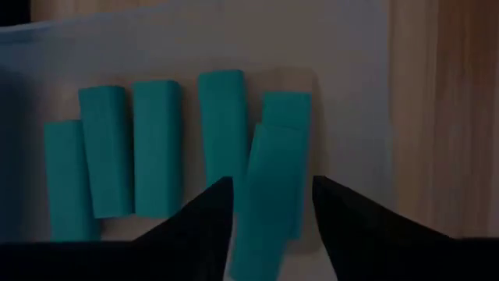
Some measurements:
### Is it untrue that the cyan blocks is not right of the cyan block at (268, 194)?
No

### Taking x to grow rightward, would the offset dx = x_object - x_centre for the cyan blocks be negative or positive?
Negative

